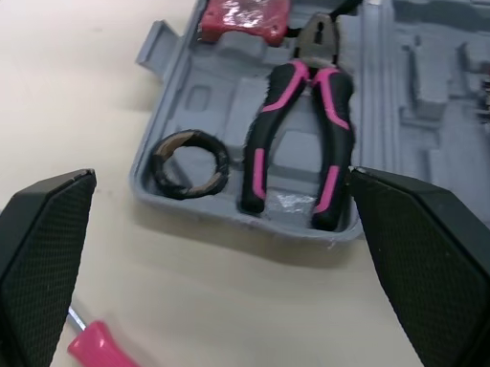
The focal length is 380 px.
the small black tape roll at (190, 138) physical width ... 43 mm
